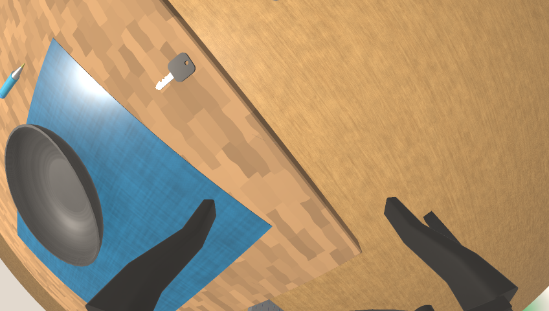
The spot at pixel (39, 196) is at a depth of 25 cm.
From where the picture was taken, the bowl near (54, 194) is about 26 cm away.
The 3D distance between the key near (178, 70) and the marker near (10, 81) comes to 28 cm.
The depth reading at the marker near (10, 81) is 20 cm.
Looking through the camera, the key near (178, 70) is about 21 cm away.
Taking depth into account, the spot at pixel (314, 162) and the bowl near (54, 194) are 110 cm apart.
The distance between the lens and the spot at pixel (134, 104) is 22 cm.
